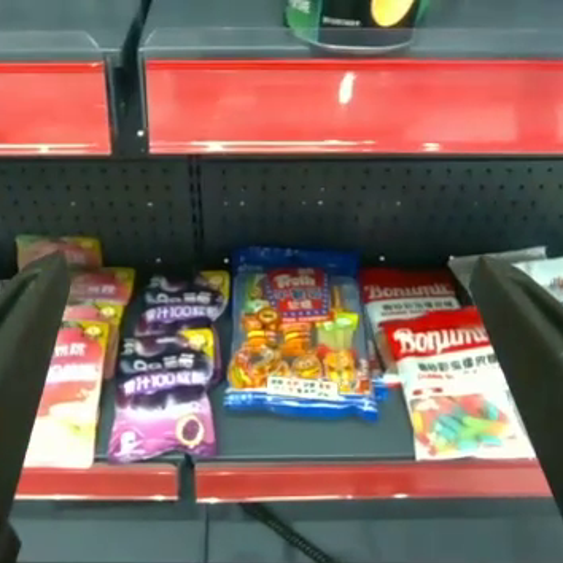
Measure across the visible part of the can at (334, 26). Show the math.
True size ~ 5.6 cm
Opposite edges: (288, 26), (414, 26)
Size in pixels = 414 - 288 = 126 px
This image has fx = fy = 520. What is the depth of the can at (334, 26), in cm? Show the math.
Distance from the camera = focal length * true size / size in pixels = 520 * 5.6 / 126 = 23.1 cm
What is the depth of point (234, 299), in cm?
63.2
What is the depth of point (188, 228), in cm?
67.3
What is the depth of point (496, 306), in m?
0.114
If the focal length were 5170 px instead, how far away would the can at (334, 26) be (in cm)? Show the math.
Distance from the camera = focal length * true size / size in pixels = 5170 * 5.6 / 126 = 229.8 cm
